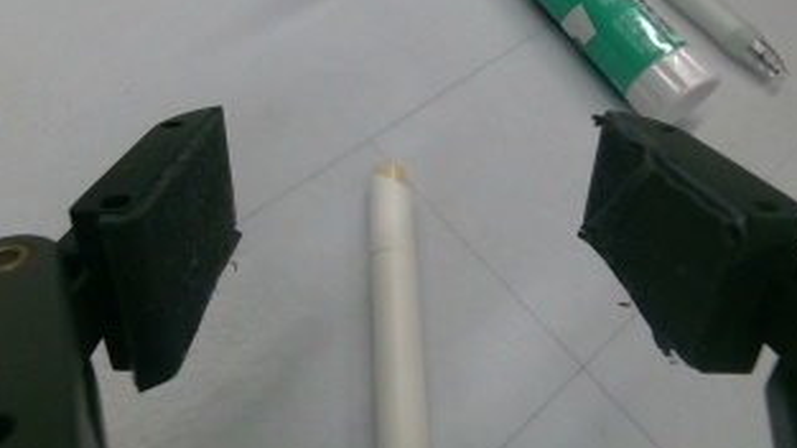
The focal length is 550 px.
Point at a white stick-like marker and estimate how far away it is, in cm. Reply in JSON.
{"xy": [398, 324], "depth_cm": 14.4}
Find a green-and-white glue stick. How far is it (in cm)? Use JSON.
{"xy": [604, 1], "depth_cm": 18.6}
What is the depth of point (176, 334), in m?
0.086
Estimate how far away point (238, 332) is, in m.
0.147
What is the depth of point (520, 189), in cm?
17.4
